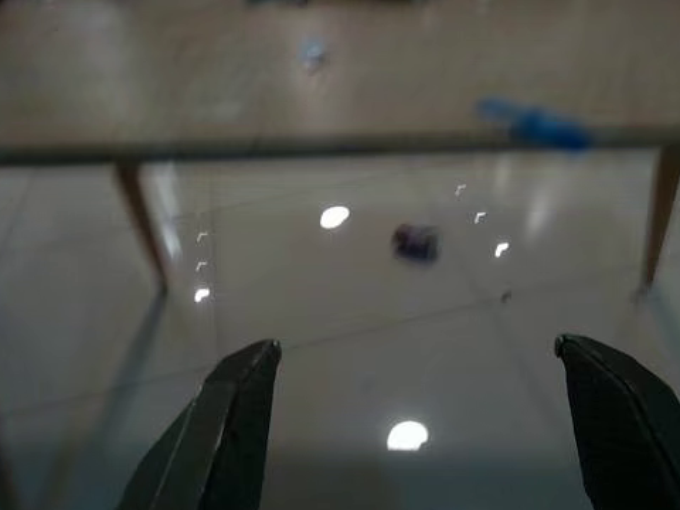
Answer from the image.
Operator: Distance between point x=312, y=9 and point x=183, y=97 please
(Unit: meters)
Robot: approx. 0.226 meters
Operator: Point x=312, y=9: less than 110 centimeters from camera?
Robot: yes
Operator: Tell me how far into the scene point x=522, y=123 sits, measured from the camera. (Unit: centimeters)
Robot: approx. 35.6 centimeters
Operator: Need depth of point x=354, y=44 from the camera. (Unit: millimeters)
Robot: approx. 512 millimeters
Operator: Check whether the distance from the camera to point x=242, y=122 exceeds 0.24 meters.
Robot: yes
